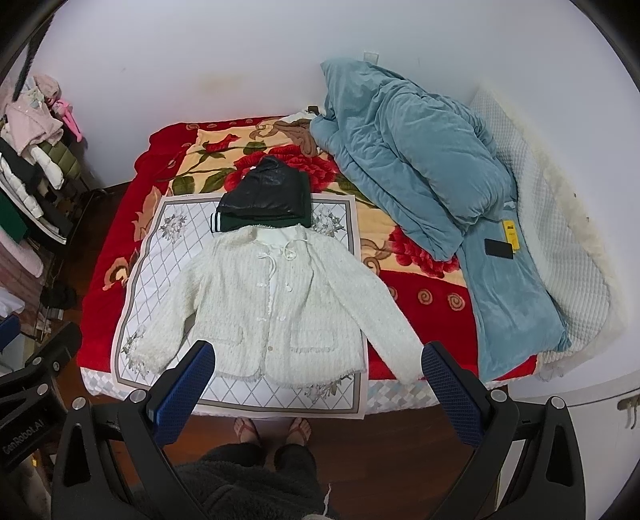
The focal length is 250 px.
> Please tell me the depth of the yellow card seen at column 510, row 236 as seen from the camera. Answer in inches. Roughly is fine.
About 33in.
> Find the distance between the blue quilt seen at column 420, row 160 and the spot at column 215, row 145. Answer in inches. Roughly is fine.
About 40in, straight-line.
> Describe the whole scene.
A bed with a red and yellow floral cover stands against pale walls, with clothing laid out on a patterned mat and a rumpled blue quilt to the right. Clothes hang on a rack at the left, and a person in sandals stands on the brown floor at the near side of the bed. Dark gripper jaws with blue pads reach in from the bottom of the view.
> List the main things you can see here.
There is a bed with a floral cover, a blue quilt, a white cardigan, folded dark clothing, a patterned mat, a yellow card-like item, a dark flat rectangular item, a rack of clothes, a person's legs and feet, and gripper jaws.
> I want to know how far the blue quilt seen at column 420, row 160 is from the camera. Answer in inches. Roughly is fine.
29in, roughly.
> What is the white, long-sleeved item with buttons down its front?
It is a white cardigan or knitted jacket laid out flat.
